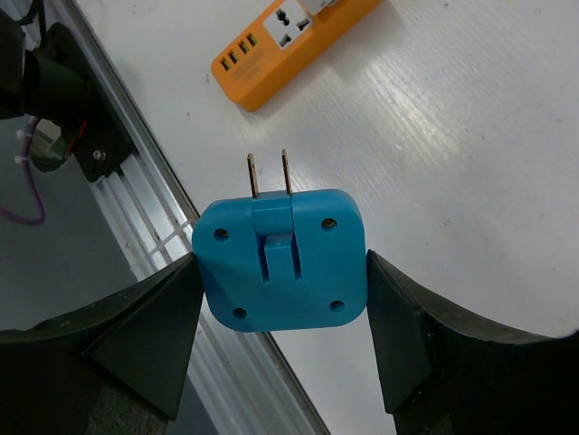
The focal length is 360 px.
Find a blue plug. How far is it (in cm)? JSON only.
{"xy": [280, 254], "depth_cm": 13.0}
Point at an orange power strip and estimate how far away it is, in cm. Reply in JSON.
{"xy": [286, 36], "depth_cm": 29.3}
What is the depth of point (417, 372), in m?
0.08
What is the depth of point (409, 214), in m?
0.28
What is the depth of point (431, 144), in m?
0.28
